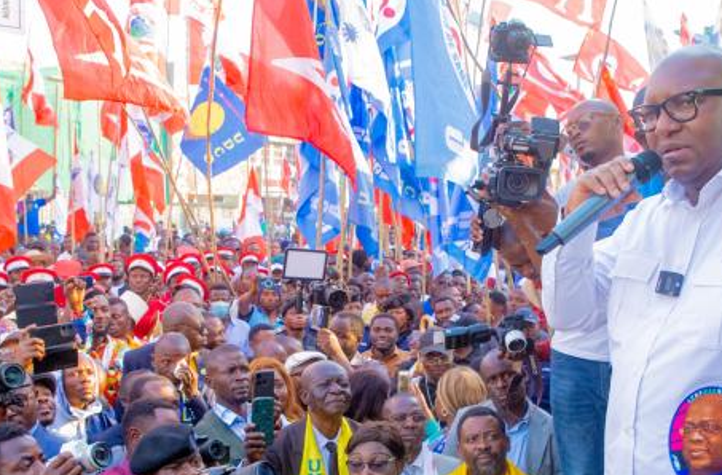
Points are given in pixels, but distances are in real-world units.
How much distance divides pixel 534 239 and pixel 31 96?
12.9m

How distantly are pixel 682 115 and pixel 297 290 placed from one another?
7.72 m

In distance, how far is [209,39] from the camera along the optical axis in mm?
12805

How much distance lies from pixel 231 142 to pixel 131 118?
2.29 metres

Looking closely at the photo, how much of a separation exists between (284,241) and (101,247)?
595 centimetres

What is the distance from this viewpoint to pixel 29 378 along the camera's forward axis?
4.03 meters

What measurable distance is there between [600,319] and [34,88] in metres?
12.4

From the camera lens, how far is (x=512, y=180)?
2727 millimetres

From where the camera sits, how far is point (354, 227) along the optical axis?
474 inches

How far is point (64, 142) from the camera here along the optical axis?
136 feet

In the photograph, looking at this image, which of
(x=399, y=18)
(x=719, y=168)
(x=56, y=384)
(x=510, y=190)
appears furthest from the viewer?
(x=399, y=18)

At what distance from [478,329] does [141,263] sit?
6392mm

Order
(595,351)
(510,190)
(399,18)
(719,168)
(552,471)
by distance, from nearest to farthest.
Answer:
1. (719,168)
2. (510,190)
3. (595,351)
4. (552,471)
5. (399,18)

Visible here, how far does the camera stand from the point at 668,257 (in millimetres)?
2172

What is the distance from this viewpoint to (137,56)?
9034 millimetres

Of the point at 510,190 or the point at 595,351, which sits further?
the point at 595,351

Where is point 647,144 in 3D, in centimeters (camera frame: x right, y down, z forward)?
(75, -24, 248)

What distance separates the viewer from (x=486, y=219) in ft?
9.89

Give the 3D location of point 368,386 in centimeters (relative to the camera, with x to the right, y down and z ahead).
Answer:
(4, 78, 501)

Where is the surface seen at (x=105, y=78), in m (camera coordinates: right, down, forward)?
(-2.11, -1.31, 8.14)

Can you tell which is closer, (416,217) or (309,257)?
(309,257)

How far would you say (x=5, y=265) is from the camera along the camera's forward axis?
12442 millimetres

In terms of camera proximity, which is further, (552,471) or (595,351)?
(552,471)
